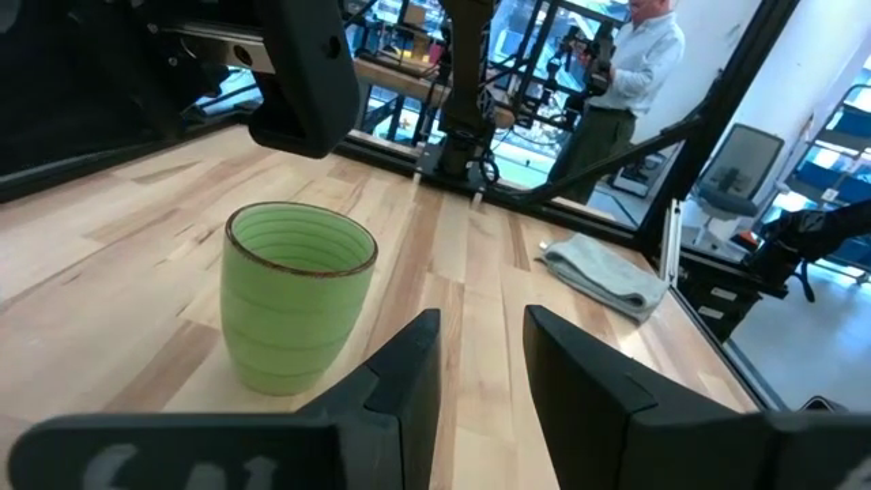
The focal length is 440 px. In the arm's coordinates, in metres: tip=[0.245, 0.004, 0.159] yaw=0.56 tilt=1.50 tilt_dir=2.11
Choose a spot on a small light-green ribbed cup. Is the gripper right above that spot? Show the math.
Small light-green ribbed cup: pixel (297, 313)
Spot straight below the gripper: below the picture
Error right in the picture ≈ -0.062 m
Error up in the picture ≈ 0.111 m
Picture right, in the arm's axes = (cos(yaw), sin(yaw)) = (cos(0.56), sin(0.56)) = (0.847, 0.531)
Picture up, in the arm's axes = (-sin(yaw), cos(yaw)) = (-0.531, 0.847)
Move = error right * picture right + error up * picture up = -0.062 * (0.847, 0.531) + 0.111 * (-0.531, 0.847) = (-0.111, 0.061) m
Target = tip + move = (0.245, 0.004) + (-0.111, 0.061) = (0.134, 0.065) m
Distance to move = sqrt((-0.111)^2 + 0.061^2) = 0.127 m
Lined up (within 0.02 m)? 0.127 >= 0.02, so no
